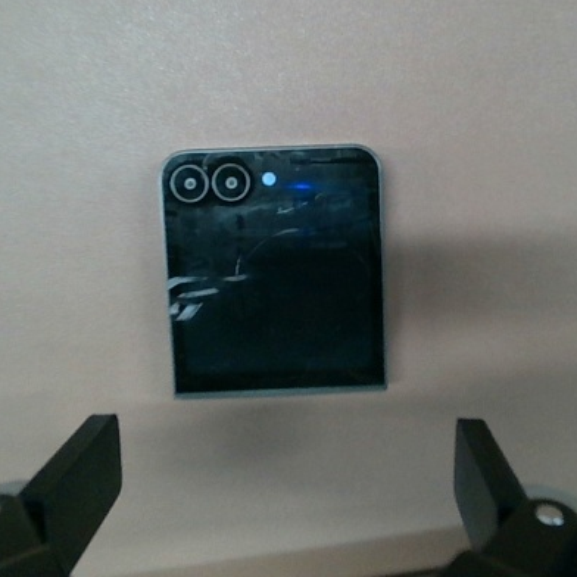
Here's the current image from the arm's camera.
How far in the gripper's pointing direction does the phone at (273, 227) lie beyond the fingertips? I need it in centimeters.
3
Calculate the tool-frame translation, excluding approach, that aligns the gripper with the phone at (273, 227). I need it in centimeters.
left by 1 / up by 6
